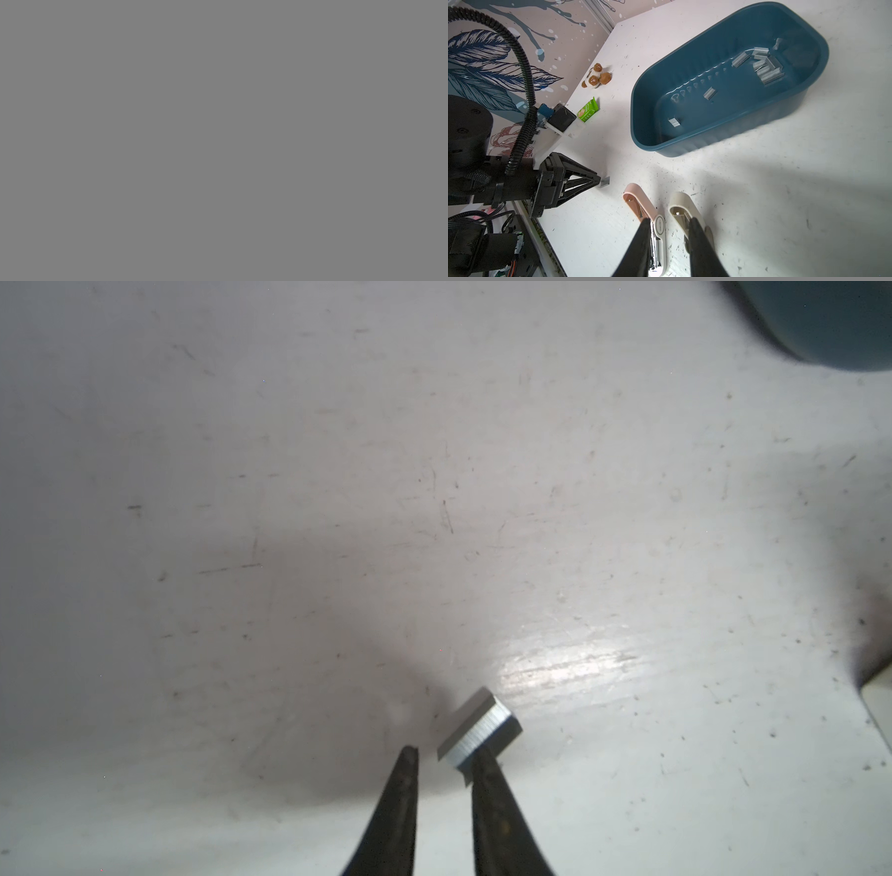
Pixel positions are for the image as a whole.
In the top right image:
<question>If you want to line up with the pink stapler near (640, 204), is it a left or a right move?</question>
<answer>left</answer>
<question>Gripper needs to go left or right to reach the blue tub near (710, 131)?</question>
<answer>right</answer>
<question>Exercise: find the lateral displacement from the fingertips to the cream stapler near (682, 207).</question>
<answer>right 1.4 centimeters</answer>
